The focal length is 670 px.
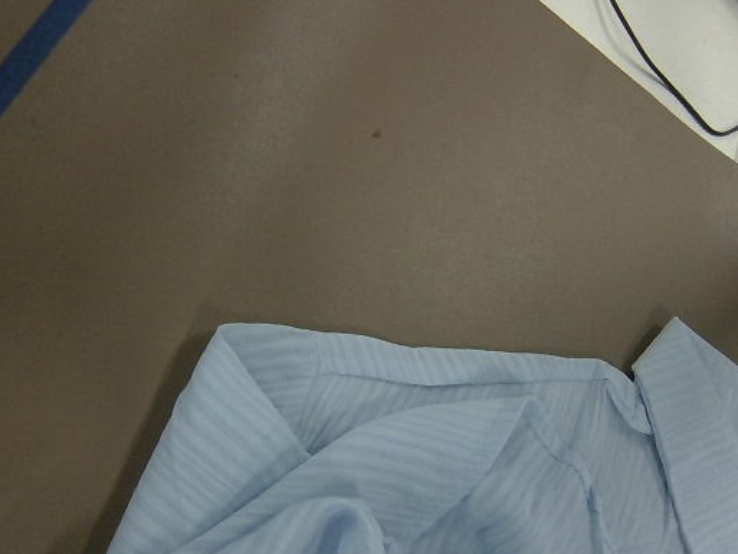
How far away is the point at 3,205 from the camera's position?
0.712ft

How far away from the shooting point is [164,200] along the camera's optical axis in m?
0.240

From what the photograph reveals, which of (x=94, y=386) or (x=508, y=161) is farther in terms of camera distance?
(x=508, y=161)

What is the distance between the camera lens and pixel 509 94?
0.317 meters

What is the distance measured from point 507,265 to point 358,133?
0.087 metres

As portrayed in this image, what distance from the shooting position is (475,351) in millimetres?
282

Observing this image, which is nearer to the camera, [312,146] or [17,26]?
[17,26]

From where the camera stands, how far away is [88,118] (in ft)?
0.767

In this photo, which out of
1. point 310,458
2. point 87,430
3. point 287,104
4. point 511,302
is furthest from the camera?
point 511,302

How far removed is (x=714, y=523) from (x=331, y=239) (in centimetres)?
22.6

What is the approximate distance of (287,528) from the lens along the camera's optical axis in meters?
0.234

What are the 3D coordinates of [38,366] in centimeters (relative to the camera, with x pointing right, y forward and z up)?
(-10.6, 21.2, -2.9)

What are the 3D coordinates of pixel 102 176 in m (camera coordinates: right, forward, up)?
(-0.093, 0.232, 0.035)

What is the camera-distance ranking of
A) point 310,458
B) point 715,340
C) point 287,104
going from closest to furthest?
point 310,458
point 287,104
point 715,340

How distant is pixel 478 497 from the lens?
268mm

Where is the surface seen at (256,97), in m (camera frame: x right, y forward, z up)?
(-0.044, 0.263, 0.070)

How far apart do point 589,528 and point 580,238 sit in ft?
0.428

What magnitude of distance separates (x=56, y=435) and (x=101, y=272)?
0.055 m

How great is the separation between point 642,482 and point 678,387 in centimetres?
4.8

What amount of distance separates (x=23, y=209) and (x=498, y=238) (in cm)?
18.8

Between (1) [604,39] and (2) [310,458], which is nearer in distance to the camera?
(2) [310,458]

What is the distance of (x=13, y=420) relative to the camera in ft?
0.675

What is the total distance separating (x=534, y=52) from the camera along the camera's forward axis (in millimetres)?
329
